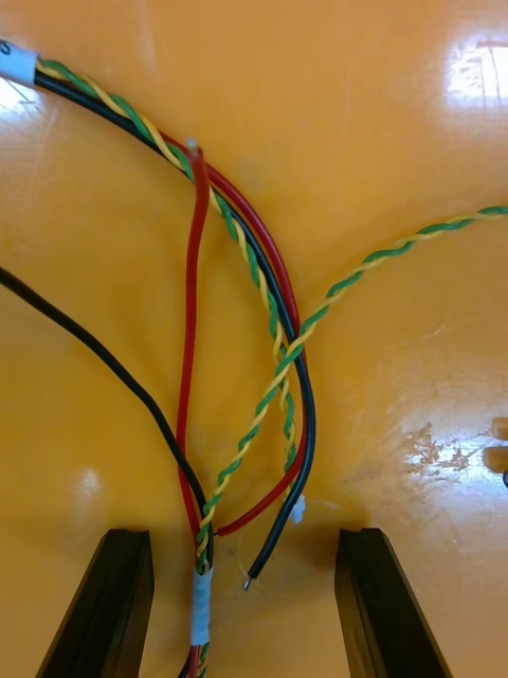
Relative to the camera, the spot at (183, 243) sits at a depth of 7.6 centimetres.
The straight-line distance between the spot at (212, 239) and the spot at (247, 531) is 6.9 centimetres.
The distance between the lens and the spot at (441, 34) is 6.7 centimetres.
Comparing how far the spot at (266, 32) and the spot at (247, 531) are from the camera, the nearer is the spot at (266, 32).
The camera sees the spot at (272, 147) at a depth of 7.1 centimetres.
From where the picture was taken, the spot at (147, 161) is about 7.1 centimetres away.
